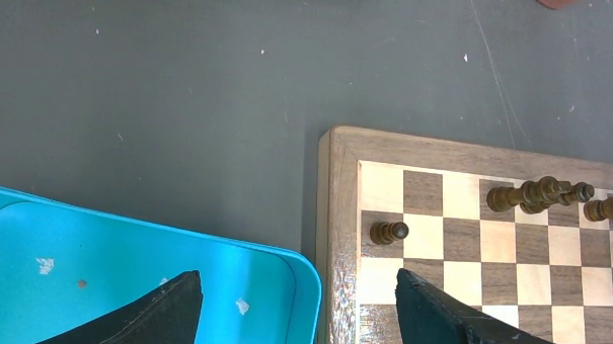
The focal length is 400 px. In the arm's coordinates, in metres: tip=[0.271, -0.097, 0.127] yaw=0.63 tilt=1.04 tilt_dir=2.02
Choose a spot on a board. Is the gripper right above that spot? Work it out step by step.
Board: pixel (535, 270)
Spot straight below the gripper: (248, 283)
Gap right in the picture: about 0.207 m
Gap up in the picture: about 0.009 m
Picture right, in the arm's axes = (cos(yaw), sin(yaw)) = (cos(0.63), sin(0.63)) = (0.808, 0.589)
Picture up, in the arm's axes = (-sin(yaw), cos(yaw)) = (-0.589, 0.808)
Move = gap right * picture right + gap up * picture up = 0.207 * (0.808, 0.589) + 0.009 * (-0.589, 0.808) = (0.162, 0.129) m
Target = tip + move = (0.271, -0.097) + (0.162, 0.129) = (0.433, 0.032) m
Length of the move = sqrt(0.162^2 + 0.129^2) = 0.207 m
Lined up (within 0.02 m)? 0.207 >= 0.02, so no
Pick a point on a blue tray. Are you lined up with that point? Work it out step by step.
Blue tray: pixel (51, 265)
Spot straight below the gripper: (248, 283)
Gap right in the picture: about -0.115 m
Gap up in the picture: about 0.011 m
Picture right, in the arm's axes = (cos(yaw), sin(yaw)) = (cos(0.63), sin(0.63)) = (0.808, 0.589)
Picture up, in the arm's axes = (-sin(yaw), cos(yaw)) = (-0.589, 0.808)
Move = gap right * picture right + gap up * picture up = -0.115 * (0.808, 0.589) + 0.011 * (-0.589, 0.808) = (-0.099, -0.059) m
Target = tip + move = (0.271, -0.097) + (-0.099, -0.059) = (0.172, -0.156) m
Length of the move = sqrt((-0.099)^2 + (-0.059)^2) = 0.115 m
Lined up (within 0.02 m)? 0.115 >= 0.02, so no
